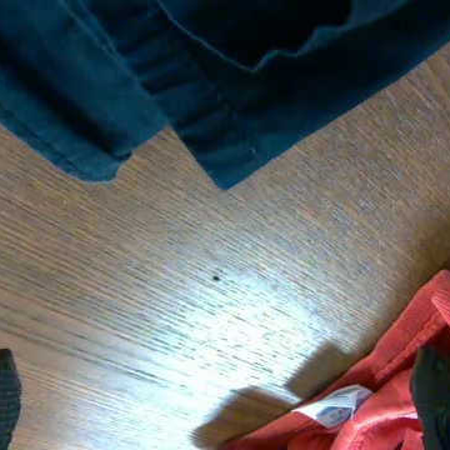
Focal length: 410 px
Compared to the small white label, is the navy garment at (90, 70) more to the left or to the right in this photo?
Left
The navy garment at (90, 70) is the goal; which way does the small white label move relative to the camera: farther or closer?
Closer
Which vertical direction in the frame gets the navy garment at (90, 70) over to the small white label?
Down
